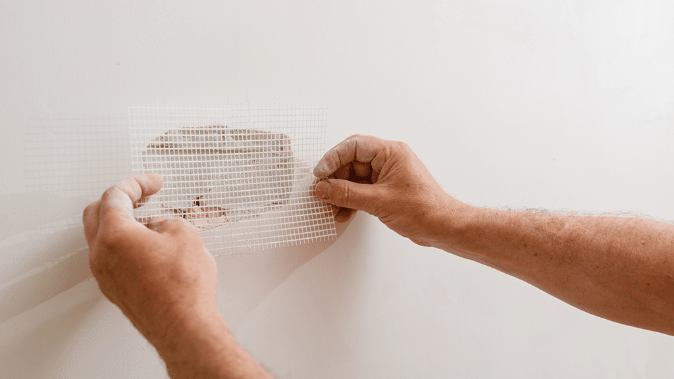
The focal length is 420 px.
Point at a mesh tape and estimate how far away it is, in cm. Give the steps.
Pixel: (233, 173)
Opposite edges: (131, 141), (329, 206)
Size in pixels = sqrt((329 - 131)**2 + (206 - 141)**2) = 208 px
Real size ~ 16.5 cm
Distance = focal length * real size / size in pixels = 420 * 16.5 / 208 = 33.3 cm
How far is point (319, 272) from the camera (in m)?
0.356
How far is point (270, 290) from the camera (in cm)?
34.5
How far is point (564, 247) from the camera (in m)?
0.302
